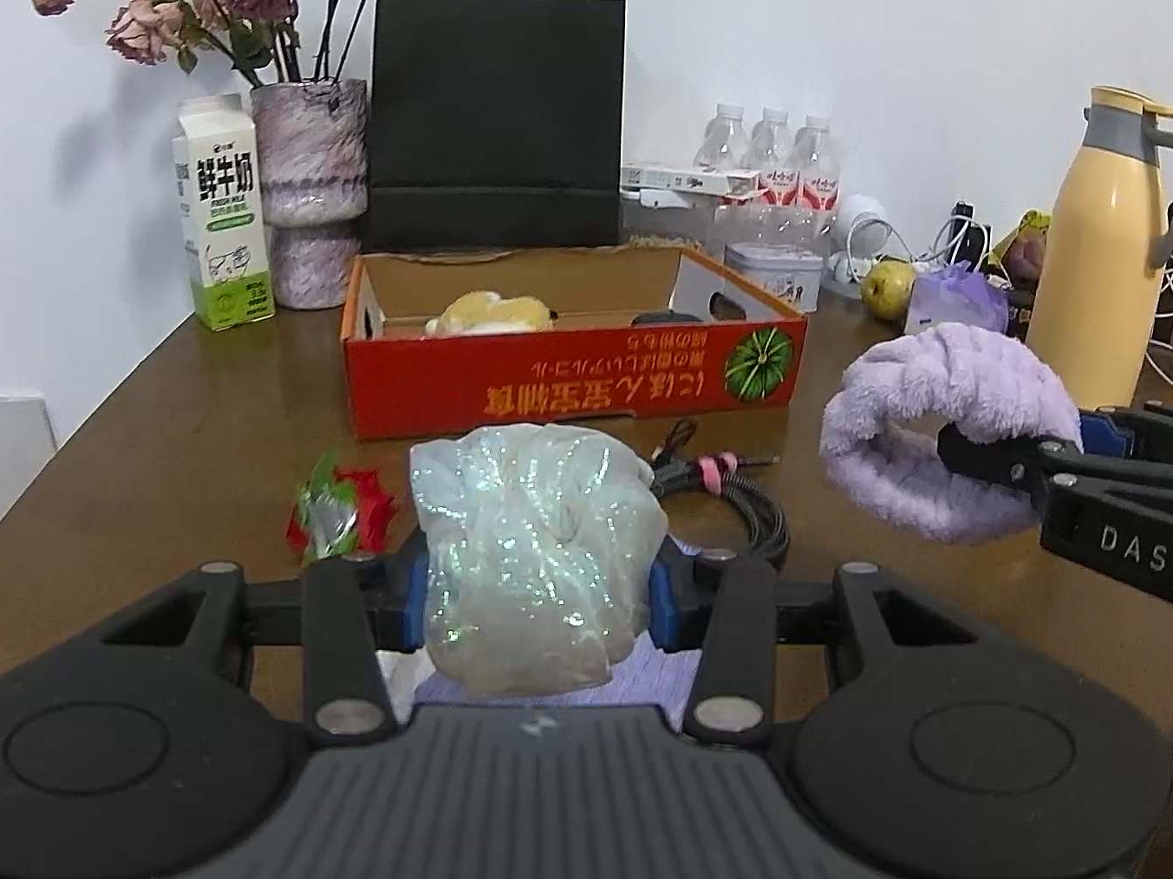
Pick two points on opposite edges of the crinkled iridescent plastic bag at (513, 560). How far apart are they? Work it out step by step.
Real span ≈ 4.5 cm
Edges: (430, 569), (658, 547)
Apparent span = √((658 - 430)² + (569 - 547)²) = 229 px
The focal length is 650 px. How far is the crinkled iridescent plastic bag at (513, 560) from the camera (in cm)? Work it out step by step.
Depth = focal length × real span / apparent span = 650 × 4.5 / 229 = 12.8 cm
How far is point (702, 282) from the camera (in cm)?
61.1
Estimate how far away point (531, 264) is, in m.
0.62
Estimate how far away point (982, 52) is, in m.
0.72
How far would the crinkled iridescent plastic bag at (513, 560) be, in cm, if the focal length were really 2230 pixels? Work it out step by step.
Depth = focal length × real span / apparent span = 2230 × 4.5 / 229 = 43.8 cm
